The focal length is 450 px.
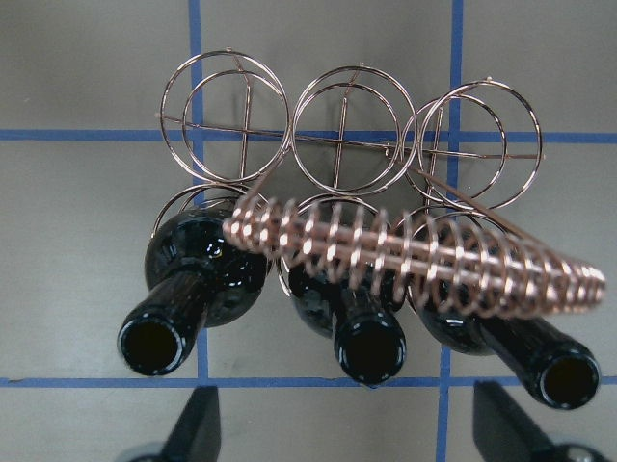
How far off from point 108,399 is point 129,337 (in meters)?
0.327

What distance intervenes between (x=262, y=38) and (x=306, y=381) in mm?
325

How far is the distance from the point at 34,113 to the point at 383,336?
1.280ft

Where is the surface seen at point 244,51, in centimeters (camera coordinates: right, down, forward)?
(-6.2, -15.8, 39.6)

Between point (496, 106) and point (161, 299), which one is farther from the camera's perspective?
point (496, 106)

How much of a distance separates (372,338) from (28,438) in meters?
0.441

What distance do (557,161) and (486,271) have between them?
1.217ft

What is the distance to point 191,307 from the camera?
7.23 inches

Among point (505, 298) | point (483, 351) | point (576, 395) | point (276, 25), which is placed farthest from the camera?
point (276, 25)

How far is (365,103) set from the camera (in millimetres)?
404

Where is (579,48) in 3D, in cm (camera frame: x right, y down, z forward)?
(24.1, -16.3, 40.2)

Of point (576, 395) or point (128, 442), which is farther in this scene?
point (128, 442)

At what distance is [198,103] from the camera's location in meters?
0.403

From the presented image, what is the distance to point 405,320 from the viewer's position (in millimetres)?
432

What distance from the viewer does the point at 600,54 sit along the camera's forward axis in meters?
0.403

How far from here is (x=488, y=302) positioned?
10.9cm

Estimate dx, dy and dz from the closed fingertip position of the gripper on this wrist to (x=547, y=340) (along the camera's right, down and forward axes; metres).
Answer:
(0.082, -0.015, 0.018)

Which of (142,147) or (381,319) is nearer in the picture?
(381,319)

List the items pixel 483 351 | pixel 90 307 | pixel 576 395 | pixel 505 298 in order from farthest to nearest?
pixel 90 307 > pixel 483 351 > pixel 576 395 > pixel 505 298

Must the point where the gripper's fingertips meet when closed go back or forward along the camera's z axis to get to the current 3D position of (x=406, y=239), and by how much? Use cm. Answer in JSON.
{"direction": "back", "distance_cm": 5.8}

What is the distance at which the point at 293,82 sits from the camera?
0.400 m

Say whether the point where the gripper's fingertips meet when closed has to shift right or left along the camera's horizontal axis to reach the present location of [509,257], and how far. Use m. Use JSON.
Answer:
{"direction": "right", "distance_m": 0.035}

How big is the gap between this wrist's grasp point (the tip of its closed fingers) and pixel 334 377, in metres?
0.292

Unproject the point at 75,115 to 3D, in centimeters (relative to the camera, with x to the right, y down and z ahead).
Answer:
(-21.6, -10.2, 40.1)

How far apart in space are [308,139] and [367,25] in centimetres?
11.3

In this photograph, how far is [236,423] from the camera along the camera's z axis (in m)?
0.441

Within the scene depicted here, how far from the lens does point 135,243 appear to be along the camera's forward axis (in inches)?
16.46
